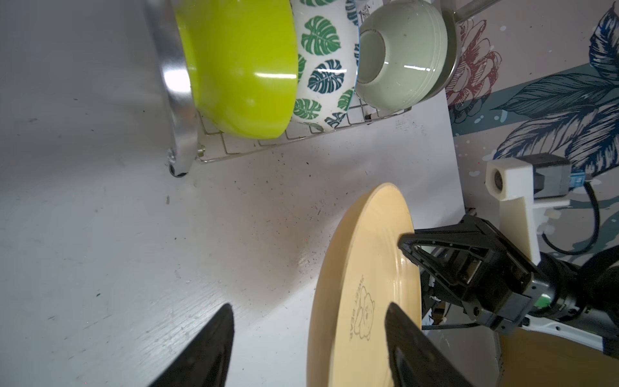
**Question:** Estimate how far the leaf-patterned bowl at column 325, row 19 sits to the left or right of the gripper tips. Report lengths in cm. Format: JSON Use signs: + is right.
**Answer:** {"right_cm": 1.4}

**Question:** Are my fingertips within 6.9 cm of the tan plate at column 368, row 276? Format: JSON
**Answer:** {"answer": false}

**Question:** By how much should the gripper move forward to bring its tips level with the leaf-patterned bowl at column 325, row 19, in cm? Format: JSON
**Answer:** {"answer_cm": 11.5}

